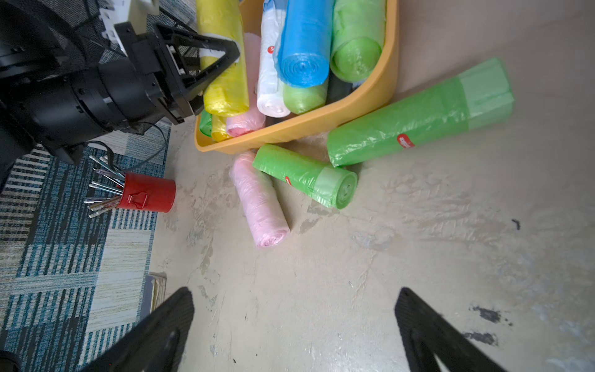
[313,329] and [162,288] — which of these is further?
[162,288]

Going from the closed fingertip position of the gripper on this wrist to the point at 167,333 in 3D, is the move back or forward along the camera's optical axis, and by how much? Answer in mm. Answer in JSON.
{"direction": "back", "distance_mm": 18}

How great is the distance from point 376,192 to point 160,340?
8.55 inches

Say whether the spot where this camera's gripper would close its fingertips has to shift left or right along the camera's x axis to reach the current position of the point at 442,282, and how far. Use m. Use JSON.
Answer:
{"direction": "right", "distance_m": 0.130}

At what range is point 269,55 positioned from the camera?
25.7cm

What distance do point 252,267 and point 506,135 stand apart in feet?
1.102

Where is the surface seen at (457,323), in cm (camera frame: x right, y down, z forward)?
(13.5, 10.7, 17.1)

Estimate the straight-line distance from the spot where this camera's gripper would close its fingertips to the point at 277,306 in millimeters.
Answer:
226

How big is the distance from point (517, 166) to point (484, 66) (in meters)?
0.078

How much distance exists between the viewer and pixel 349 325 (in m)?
0.226

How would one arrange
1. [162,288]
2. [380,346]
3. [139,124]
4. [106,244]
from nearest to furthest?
[380,346]
[139,124]
[162,288]
[106,244]

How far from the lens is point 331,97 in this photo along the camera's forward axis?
236 millimetres

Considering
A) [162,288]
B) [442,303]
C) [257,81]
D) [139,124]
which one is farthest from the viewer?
[162,288]

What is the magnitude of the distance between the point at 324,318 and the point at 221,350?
0.221 metres

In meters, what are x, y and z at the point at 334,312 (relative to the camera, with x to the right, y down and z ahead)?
(0.046, 0.136, 0.239)

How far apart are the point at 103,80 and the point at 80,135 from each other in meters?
0.058

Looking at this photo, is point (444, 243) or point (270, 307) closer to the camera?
point (444, 243)

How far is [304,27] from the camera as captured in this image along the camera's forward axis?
0.175 metres

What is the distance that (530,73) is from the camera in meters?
0.171

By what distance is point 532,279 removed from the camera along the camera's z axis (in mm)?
151

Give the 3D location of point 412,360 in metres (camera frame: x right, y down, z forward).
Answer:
(0.048, 0.066, 0.084)

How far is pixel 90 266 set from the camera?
0.578 metres

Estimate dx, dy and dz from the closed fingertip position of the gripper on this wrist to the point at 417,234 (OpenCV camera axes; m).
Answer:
(0.119, -0.006, 0.106)

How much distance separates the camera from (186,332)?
0.091 metres

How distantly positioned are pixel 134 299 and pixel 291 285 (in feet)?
2.110

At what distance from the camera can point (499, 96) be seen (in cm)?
15.0
